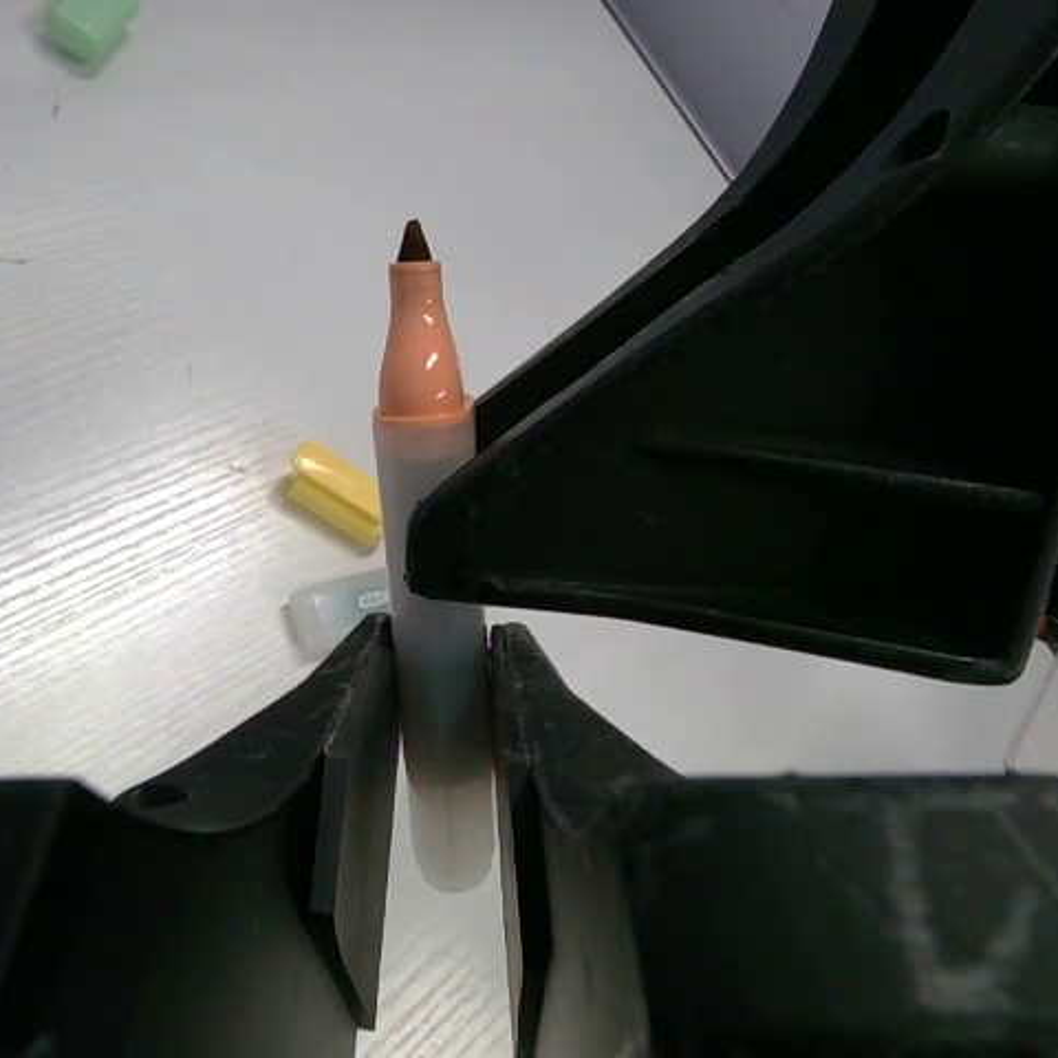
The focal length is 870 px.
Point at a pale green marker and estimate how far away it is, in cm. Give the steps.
Pixel: (84, 31)
Edges: (47, 33), (124, 33)
Size in the image = 124 - 47 = 77 px
Real size ≈ 2.9 cm
Depth = focal length · real size / size in the image = 870 · 2.9 / 77 = 32.8 cm
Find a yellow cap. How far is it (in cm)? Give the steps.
Pixel: (329, 486)
Edges: (323, 518), (355, 468)
Size in the image = √((355 - 323)² + (518 - 468)²) = 59 px
Real size ≈ 2.2 cm
Depth = focal length · real size / size in the image = 870 · 2.2 / 59 = 32.4 cm
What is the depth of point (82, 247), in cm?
31.9
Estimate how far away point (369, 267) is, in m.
0.39
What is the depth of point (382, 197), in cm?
40.9
